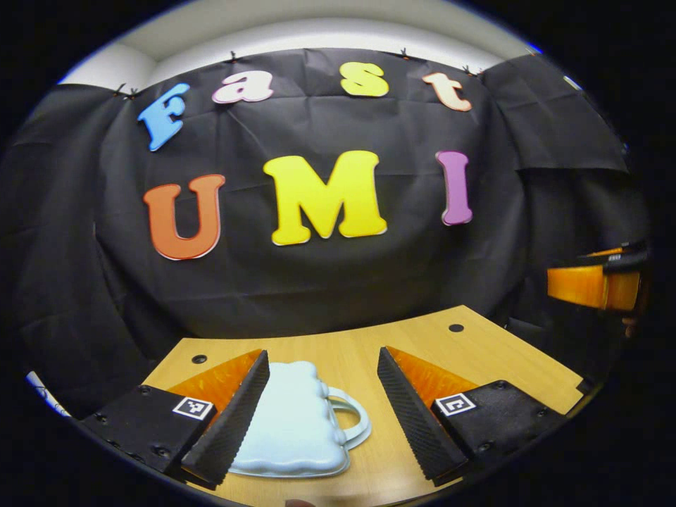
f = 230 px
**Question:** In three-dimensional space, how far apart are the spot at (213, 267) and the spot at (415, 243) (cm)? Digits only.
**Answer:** 63.1

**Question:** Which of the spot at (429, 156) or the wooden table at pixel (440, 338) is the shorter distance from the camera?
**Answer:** wooden table at pixel (440, 338)

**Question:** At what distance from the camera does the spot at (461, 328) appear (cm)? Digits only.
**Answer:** 59.5

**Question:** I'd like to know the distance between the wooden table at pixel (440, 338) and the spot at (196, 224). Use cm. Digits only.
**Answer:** 83.4

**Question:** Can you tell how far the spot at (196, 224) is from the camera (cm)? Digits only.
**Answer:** 59.6

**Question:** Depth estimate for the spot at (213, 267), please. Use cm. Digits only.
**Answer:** 61.7

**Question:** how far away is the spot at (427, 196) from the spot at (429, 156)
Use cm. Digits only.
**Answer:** 16.7

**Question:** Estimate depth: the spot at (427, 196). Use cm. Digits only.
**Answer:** 66.9

